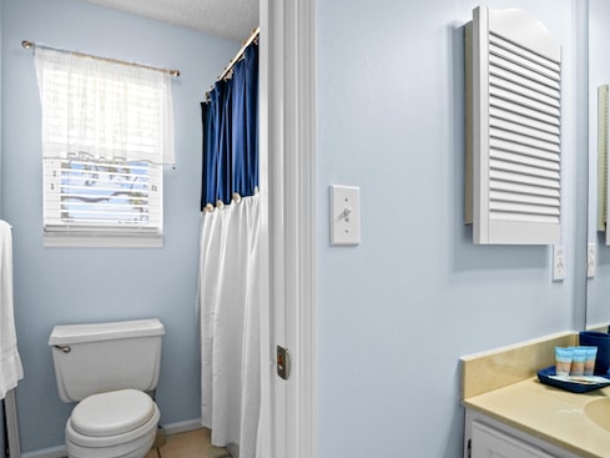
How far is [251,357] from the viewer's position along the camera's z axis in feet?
5.32

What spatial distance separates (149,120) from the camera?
2202 mm

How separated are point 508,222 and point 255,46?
1.28 m

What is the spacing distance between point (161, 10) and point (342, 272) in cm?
211

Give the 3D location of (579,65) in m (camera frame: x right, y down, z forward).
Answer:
(0.98, -0.58, 1.38)

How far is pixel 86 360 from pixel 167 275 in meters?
0.63

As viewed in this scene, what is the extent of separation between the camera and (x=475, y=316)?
1.08m

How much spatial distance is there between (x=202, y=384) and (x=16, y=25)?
2191 millimetres

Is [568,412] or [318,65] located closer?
[318,65]

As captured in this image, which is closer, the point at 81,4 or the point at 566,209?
the point at 566,209

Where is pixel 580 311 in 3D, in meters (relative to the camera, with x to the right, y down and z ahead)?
(1.00, 0.30, 1.37)

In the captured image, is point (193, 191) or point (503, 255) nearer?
point (503, 255)

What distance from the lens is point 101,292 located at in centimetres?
205

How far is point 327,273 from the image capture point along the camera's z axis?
0.80 meters

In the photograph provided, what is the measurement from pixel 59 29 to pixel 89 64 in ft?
0.79

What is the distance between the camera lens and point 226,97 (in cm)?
203

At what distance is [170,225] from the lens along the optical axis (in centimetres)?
226

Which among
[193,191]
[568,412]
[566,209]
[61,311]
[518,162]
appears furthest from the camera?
[193,191]

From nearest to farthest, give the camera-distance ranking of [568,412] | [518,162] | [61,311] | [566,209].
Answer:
1. [568,412]
2. [518,162]
3. [566,209]
4. [61,311]

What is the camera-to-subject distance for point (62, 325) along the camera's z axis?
6.38ft

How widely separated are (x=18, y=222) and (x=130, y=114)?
2.77ft

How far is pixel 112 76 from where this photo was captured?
6.85 ft

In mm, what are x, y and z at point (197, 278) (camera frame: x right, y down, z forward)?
(-694, 324, 2326)
